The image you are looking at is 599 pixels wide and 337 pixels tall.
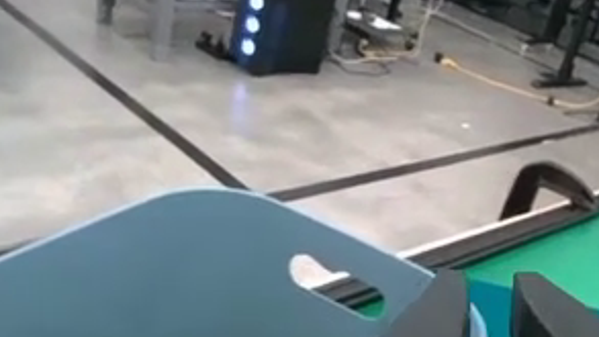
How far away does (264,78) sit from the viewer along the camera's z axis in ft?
10.811

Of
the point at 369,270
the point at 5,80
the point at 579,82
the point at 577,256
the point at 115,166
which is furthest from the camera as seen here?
the point at 579,82

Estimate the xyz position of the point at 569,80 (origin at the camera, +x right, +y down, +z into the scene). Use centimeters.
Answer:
(182.6, -60.2, 426.6)

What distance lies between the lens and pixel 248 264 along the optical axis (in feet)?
1.206

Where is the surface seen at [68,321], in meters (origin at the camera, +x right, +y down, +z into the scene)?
(-0.102, 0.070, 0.321)

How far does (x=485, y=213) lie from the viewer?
7.987ft

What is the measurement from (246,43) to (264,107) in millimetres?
450

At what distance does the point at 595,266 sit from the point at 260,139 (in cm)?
209.3

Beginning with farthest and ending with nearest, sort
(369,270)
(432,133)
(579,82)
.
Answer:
(579,82) > (432,133) > (369,270)

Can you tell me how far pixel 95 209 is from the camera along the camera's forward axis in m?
2.037

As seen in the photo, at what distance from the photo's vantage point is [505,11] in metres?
5.125

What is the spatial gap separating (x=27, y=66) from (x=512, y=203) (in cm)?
250.6

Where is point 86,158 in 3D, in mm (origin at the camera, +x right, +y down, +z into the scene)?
(-662, -30, 2286)

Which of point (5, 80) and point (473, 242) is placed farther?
point (5, 80)

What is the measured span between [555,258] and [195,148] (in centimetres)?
196.5

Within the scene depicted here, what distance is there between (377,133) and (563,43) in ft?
8.808

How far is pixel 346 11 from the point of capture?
11.951 ft

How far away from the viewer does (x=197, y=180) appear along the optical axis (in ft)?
7.519

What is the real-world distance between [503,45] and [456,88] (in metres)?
1.348

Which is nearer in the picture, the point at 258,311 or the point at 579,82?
the point at 258,311

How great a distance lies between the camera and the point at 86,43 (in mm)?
3224

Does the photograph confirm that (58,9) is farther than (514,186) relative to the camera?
Yes

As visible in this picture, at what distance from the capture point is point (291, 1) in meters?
3.205
